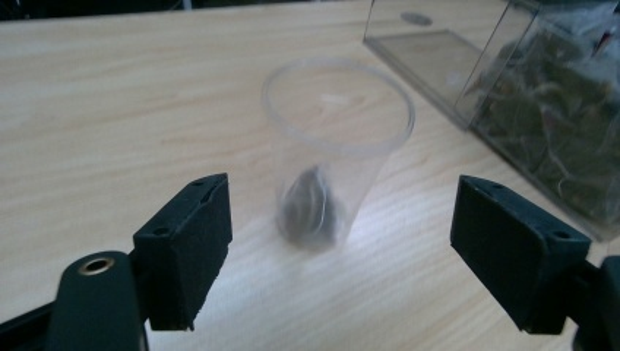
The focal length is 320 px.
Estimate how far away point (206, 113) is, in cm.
27.2
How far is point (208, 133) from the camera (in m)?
0.255
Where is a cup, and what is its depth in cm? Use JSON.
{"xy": [338, 107], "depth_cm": 18.1}
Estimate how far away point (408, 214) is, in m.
0.225
